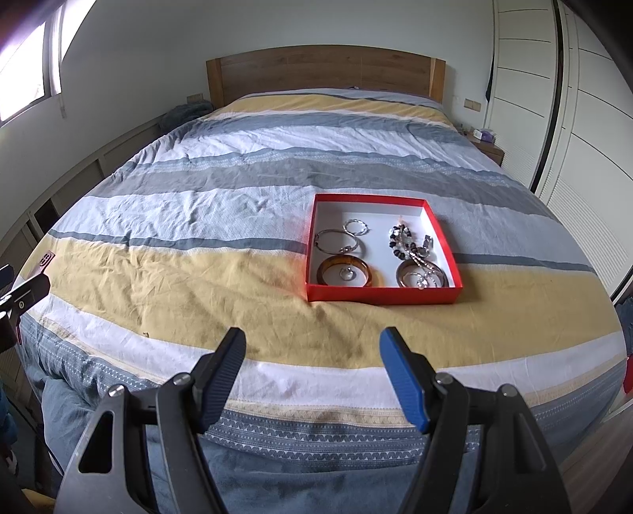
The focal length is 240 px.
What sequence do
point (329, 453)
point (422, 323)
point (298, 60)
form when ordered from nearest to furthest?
point (329, 453) < point (422, 323) < point (298, 60)

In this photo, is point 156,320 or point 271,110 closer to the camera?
point 156,320

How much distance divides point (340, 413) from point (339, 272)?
193 mm

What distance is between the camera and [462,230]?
0.39 meters

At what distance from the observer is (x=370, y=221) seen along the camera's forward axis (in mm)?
419

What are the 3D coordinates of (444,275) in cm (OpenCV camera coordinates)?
(19.3, 1.5, 32.0)

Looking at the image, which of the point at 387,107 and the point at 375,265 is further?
the point at 387,107

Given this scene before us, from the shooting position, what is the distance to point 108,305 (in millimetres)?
291

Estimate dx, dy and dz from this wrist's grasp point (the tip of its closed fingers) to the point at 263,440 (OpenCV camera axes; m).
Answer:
(-0.048, 0.126, 0.049)

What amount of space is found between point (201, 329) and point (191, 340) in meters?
0.02

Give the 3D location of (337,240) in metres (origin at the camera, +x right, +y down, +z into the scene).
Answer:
(0.038, -0.041, 0.387)

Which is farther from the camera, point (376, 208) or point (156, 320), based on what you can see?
point (376, 208)

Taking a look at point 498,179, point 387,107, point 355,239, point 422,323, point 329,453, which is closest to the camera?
point 329,453

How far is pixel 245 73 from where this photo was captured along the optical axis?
1.40 meters

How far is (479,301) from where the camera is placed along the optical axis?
28.7cm

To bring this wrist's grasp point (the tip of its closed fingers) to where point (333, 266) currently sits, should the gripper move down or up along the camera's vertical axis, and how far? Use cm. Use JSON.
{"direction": "up", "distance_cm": 3.6}

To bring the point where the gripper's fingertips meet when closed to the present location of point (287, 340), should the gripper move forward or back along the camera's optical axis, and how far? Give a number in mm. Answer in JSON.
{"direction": "forward", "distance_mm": 134}

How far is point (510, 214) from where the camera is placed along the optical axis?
44.2cm

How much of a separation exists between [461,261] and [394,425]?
0.28 metres

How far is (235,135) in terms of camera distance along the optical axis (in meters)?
0.88

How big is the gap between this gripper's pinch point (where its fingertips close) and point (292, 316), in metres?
0.15

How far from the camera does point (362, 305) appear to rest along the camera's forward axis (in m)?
0.29

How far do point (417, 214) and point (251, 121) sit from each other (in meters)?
1.06

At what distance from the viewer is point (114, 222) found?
0.45 metres

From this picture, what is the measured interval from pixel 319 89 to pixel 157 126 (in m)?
1.38

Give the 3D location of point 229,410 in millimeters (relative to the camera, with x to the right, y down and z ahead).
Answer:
(-81, 139, 194)

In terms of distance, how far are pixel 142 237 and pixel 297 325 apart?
386 mm
